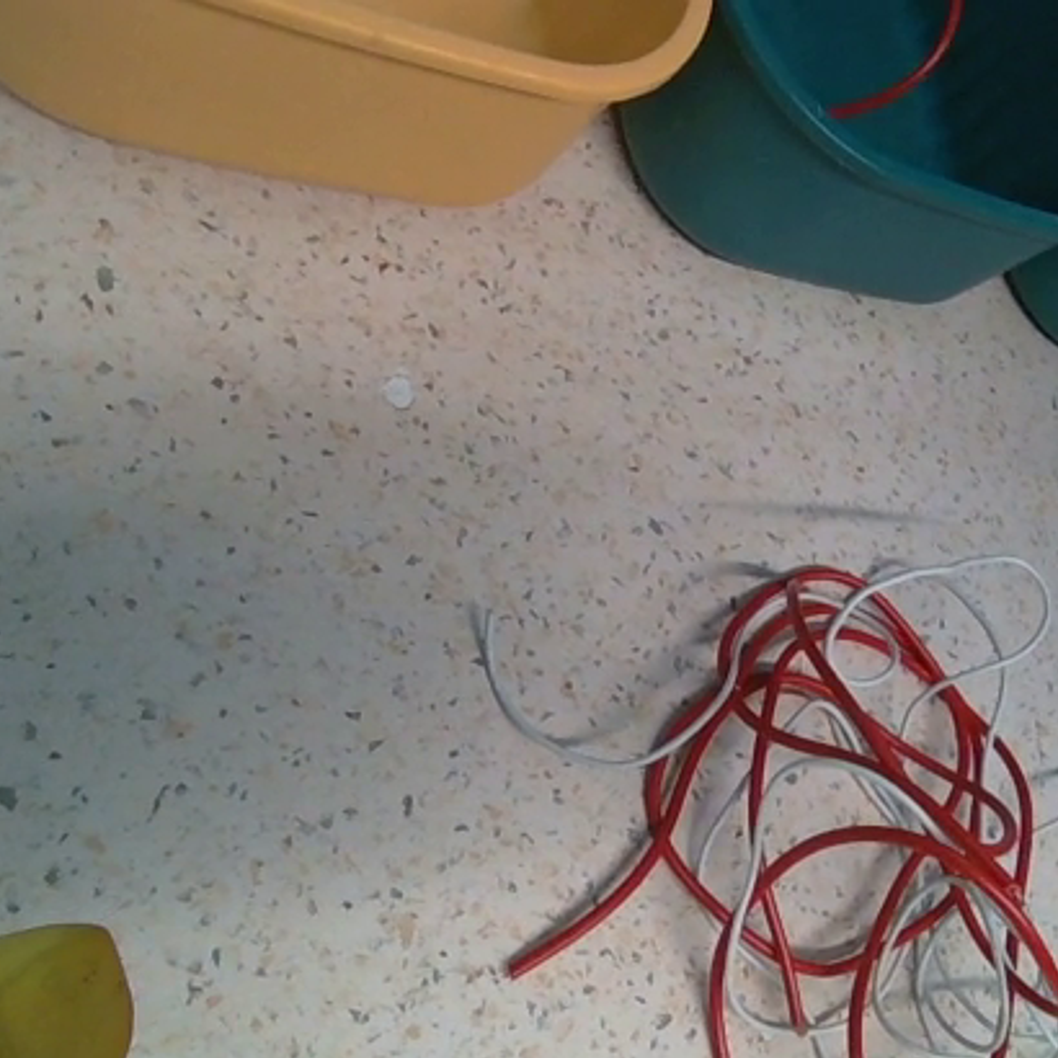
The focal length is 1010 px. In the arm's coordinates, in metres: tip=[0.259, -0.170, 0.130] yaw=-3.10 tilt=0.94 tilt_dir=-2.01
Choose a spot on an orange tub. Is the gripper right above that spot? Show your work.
Orange tub: pixel (429, 101)
Going straight down, the gripper lands at: (290, 965)
Error right in the picture ~ -0.003 m
Error up in the picture ~ 0.160 m
Picture right, in the arm's axes = (cos(yaw), sin(yaw)) = (cos(-3.10), sin(-3.10)) = (-0.999, -0.042)
Picture up, in the arm's axes = (-sin(yaw), cos(yaw)) = (0.042, -0.999)
Move = error right * picture right + error up * picture up = -0.003 * (-0.999, -0.042) + 0.160 * (0.042, -0.999) = (0.010, -0.160) m
New position = tip + move = (0.259, -0.170) + (0.010, -0.160) = (0.269, -0.330) m
Distance to move = sqrt(0.010**2 + (-0.160)**2) = 0.160 m
Lined up (within 0.02 m)? 0.160 >= 0.02, so no
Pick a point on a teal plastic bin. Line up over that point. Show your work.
Teal plastic bin: pixel (914, 199)
Going straight down, the gripper lands at: (290, 965)
Error right in the picture ~ 0.118 m
Error up in the picture ~ 0.180 m
Picture right, in the arm's axes = (cos(yaw), sin(yaw)) = (cos(-3.10), sin(-3.10)) = (-0.999, -0.042)
Picture up, in the arm's axes = (-sin(yaw), cos(yaw)) = (0.042, -0.999)
Move = error right * picture right + error up * picture up = 0.118 * (-0.999, -0.042) + 0.180 * (0.042, -0.999) = (-0.110, -0.185) m
New position = tip + move = (0.259, -0.170) + (-0.110, -0.185) = (0.149, -0.355) m
Distance to move = sqrt((-0.110)**2 + (-0.185)**2) = 0.215 m
Lined up before the move (within 0.02 m)? 0.215 >= 0.02, so no
